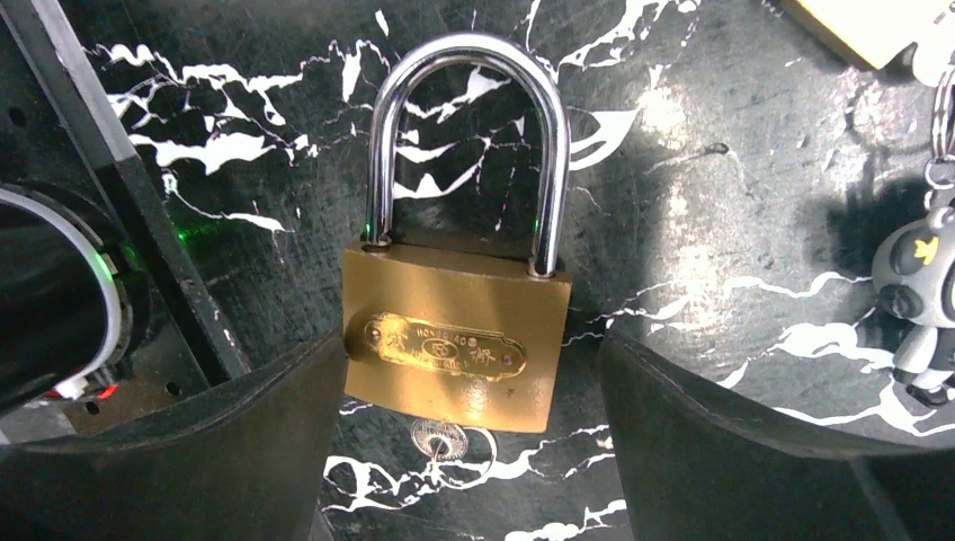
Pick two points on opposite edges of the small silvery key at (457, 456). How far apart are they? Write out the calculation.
Real size ≈ 2.8 cm
Edges: (421, 451), (495, 463)
Size in the image = √((495 - 421)² + (463 - 451)²) = 75 px
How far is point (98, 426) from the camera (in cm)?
19.4
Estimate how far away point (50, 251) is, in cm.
14.5
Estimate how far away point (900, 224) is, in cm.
12.8
